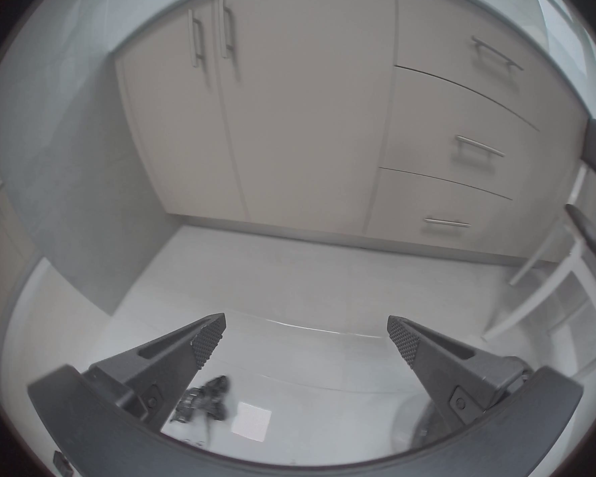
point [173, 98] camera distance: 0.32 m.
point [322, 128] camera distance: 0.33 m.
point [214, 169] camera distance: 0.46 m.
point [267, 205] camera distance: 0.52 m.
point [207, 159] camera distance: 0.44 m.
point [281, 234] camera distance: 0.68 m.
